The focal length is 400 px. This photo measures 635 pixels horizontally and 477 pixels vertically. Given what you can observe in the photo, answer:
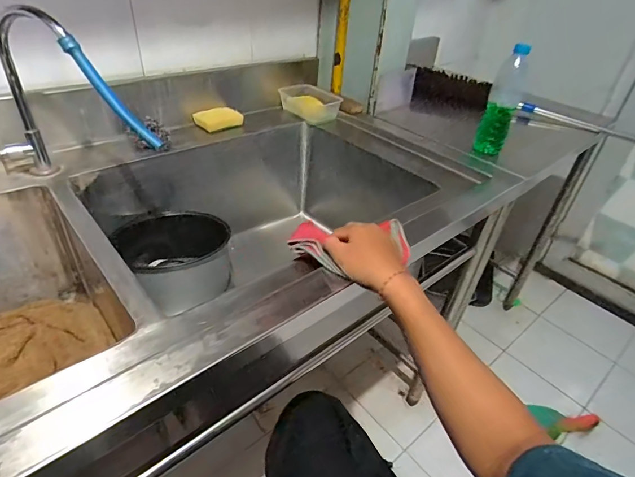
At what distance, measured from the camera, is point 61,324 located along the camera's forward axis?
78.0 centimetres

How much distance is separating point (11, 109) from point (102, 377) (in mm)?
602

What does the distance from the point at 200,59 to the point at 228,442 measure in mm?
1098

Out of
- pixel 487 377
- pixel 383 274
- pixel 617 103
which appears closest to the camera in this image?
pixel 487 377

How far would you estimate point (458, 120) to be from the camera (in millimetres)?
1327

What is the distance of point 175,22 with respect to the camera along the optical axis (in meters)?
0.934

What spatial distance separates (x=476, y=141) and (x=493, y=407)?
2.329 ft

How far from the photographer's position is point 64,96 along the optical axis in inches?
31.24

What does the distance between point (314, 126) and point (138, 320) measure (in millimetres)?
756

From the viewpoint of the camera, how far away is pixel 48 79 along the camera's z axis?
831mm

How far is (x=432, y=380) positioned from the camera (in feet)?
1.560

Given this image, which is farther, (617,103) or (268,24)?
(617,103)

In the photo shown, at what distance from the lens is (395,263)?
535 millimetres

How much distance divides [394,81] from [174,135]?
0.635 meters

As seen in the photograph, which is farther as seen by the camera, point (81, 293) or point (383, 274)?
point (81, 293)

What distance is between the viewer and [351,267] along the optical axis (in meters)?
0.533

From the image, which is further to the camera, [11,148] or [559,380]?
[559,380]

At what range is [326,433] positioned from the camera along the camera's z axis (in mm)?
646

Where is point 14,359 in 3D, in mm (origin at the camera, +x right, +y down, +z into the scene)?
(-551, 219, 728)

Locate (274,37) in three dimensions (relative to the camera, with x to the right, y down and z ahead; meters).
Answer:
(-0.118, -0.555, 1.103)

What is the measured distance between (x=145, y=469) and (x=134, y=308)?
274 mm

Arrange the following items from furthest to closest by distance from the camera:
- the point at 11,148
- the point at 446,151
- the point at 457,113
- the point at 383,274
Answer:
the point at 457,113, the point at 446,151, the point at 11,148, the point at 383,274

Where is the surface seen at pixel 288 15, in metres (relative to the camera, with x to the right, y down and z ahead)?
(-0.081, -0.613, 1.101)
